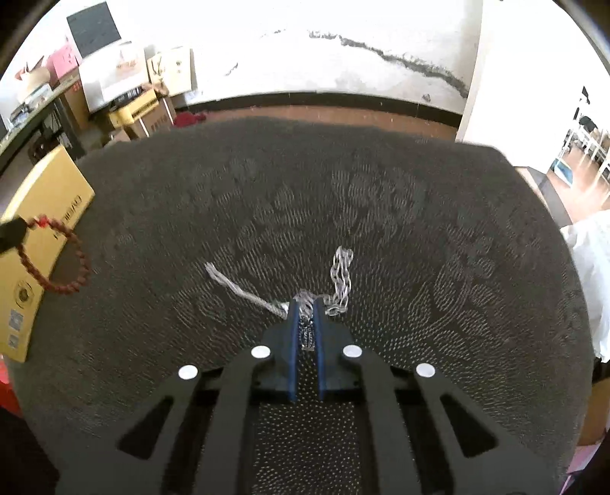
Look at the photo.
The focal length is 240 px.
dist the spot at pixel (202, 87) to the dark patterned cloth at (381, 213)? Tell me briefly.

About 170.5cm apart.

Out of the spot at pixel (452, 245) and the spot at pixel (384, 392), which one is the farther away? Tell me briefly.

The spot at pixel (452, 245), by depth.

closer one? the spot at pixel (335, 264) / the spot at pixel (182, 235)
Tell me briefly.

Pretty sure it's the spot at pixel (335, 264).

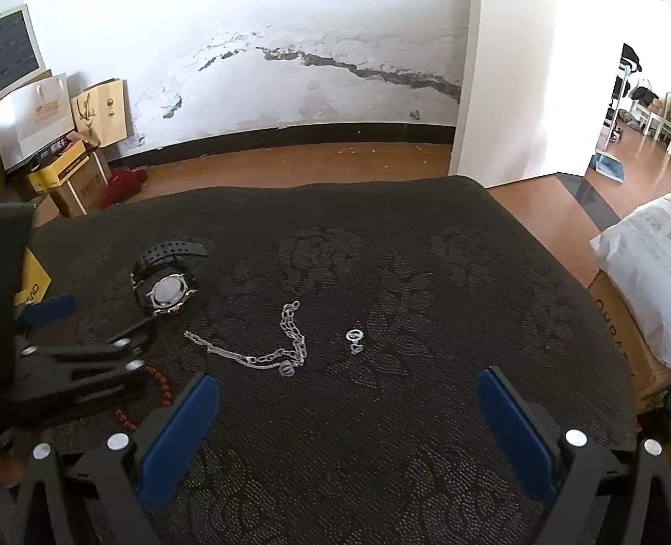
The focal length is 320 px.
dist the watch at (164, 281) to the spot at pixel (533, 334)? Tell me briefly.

About 36.4cm apart.

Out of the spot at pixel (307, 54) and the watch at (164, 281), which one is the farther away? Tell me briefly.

The spot at pixel (307, 54), by depth.

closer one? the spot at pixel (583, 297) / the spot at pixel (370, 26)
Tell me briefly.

Pretty sure it's the spot at pixel (583, 297).

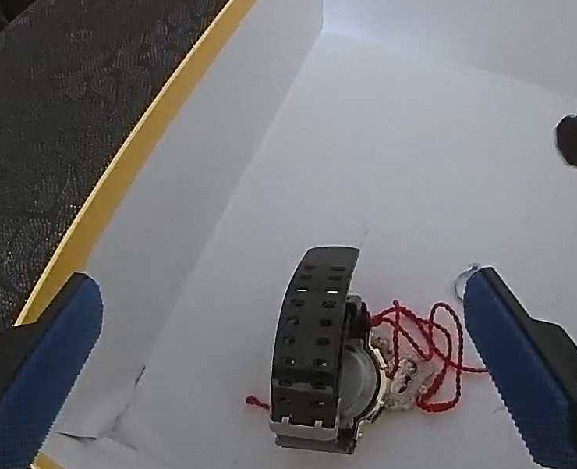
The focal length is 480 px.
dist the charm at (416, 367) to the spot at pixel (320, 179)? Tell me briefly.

About 11.6cm apart.

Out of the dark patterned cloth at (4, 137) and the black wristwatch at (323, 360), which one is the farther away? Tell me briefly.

The dark patterned cloth, by depth.

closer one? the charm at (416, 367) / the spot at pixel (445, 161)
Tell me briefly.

Pretty sure it's the charm at (416, 367).

